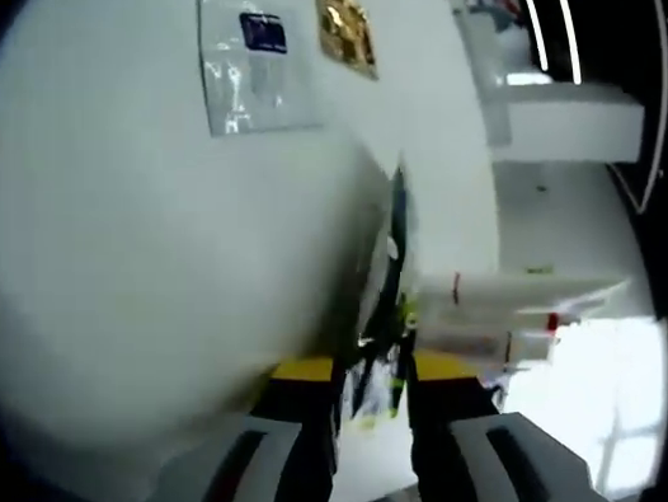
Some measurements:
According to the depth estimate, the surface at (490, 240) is 38.0 in from the camera.
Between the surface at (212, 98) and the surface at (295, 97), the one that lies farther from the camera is the surface at (295, 97).
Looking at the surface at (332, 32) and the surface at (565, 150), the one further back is the surface at (565, 150).
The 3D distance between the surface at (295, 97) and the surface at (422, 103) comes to 10.2 in.
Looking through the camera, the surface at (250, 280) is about 5.1 in away.
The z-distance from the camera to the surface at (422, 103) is 12.9 in.
